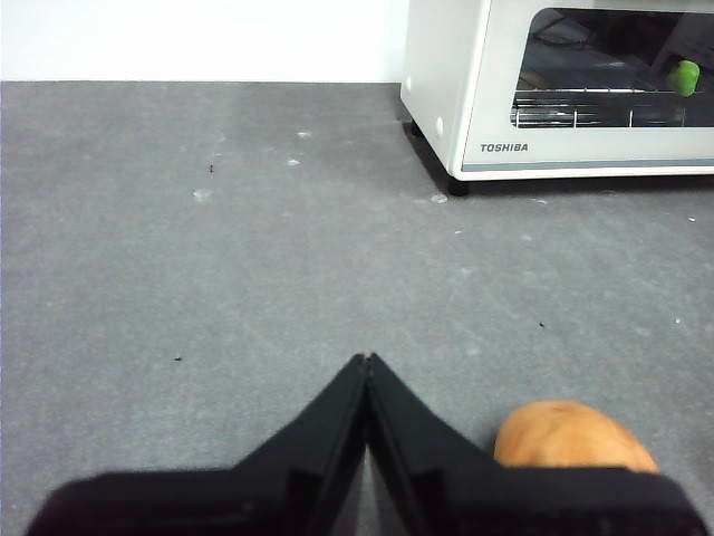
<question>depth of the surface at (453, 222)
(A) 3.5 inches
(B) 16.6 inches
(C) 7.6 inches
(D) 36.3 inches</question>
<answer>B</answer>
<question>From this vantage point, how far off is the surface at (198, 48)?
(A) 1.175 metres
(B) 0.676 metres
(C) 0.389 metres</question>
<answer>B</answer>
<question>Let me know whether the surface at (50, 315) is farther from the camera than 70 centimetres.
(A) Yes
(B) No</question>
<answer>B</answer>
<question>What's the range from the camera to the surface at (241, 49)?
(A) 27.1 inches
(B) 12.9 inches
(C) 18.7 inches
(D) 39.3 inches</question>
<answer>A</answer>
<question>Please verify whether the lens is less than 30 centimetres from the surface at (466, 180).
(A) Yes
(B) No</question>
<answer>B</answer>
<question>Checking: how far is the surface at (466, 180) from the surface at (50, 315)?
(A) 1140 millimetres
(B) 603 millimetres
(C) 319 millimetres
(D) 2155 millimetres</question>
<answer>C</answer>
